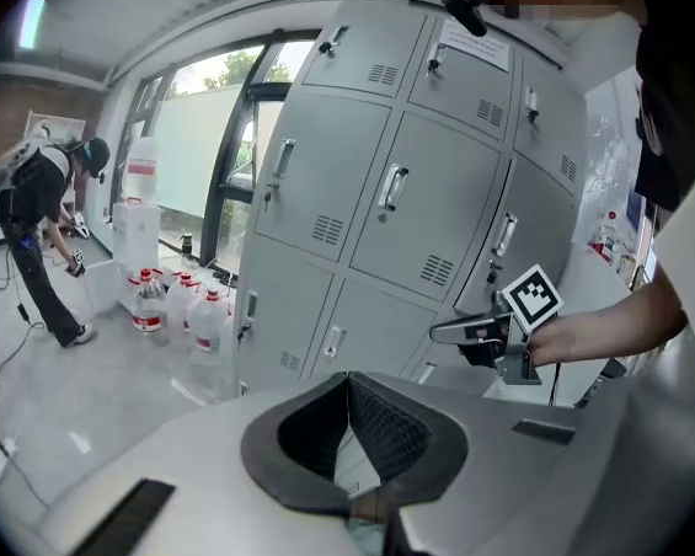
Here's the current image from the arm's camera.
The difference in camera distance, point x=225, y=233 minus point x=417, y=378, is 80 centimetres.
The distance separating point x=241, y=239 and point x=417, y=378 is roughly 144 centimetres.
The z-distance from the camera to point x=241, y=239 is 131 centimetres.
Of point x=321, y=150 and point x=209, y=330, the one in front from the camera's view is point x=321, y=150.
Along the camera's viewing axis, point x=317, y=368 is 56 centimetres out.
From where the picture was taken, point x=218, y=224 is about 127 centimetres away.
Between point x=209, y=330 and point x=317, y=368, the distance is 65 centimetres.
